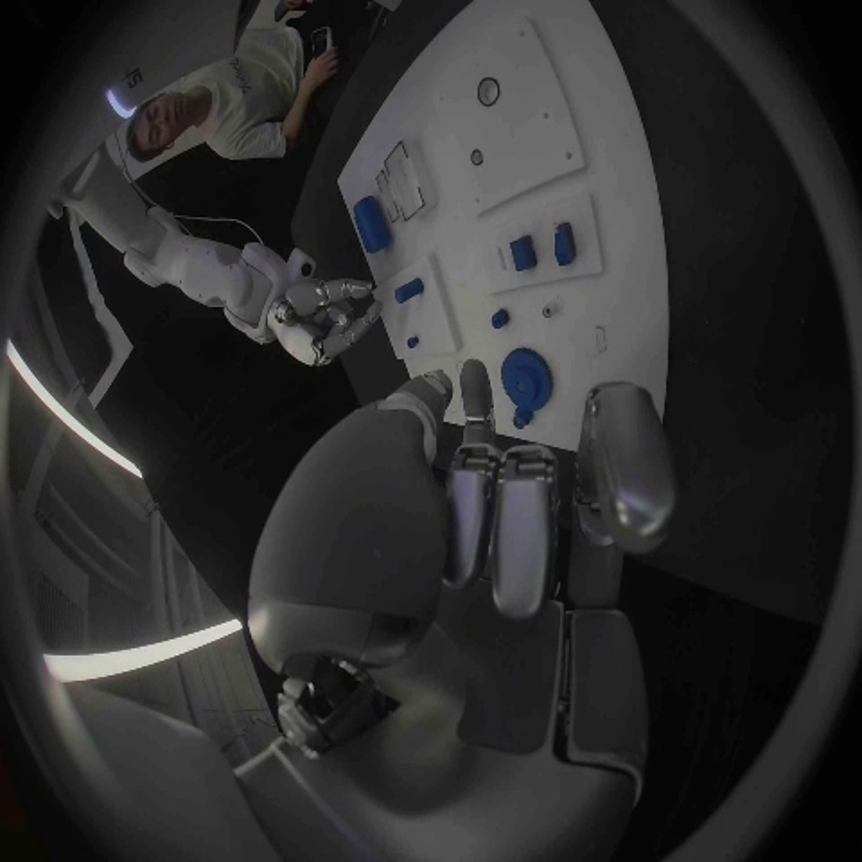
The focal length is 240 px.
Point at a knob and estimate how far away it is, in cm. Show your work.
Location: (525, 381)
Edge pixels: (506, 392), (553, 378)
Apparent span = √((553 - 506)² + (392 - 378)²) = 49 px
Actual span ≈ 5.3 cm
Distance from the camera = focal length · actual span / apparent span = 240 · 5.3 / 49 = 26.0 cm
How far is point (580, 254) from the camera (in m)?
0.154
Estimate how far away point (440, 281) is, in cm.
27.5
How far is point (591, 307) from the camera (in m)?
0.177
